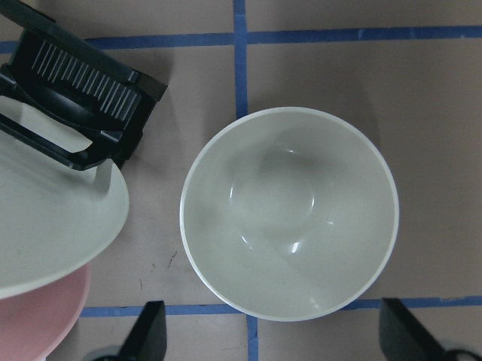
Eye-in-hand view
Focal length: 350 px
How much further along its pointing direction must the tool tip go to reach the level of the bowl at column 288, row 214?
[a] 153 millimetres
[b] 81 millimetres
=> a
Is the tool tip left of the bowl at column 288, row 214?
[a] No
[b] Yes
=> b
